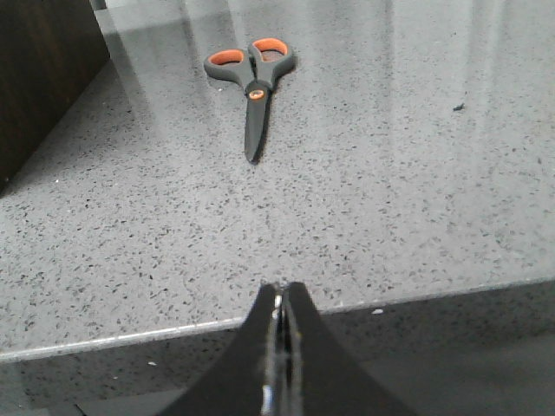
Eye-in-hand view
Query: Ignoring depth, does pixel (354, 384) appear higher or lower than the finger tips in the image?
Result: lower
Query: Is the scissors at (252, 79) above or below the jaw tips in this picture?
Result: above
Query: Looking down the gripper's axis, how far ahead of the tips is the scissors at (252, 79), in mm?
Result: 252 millimetres
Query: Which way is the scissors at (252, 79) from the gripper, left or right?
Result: left
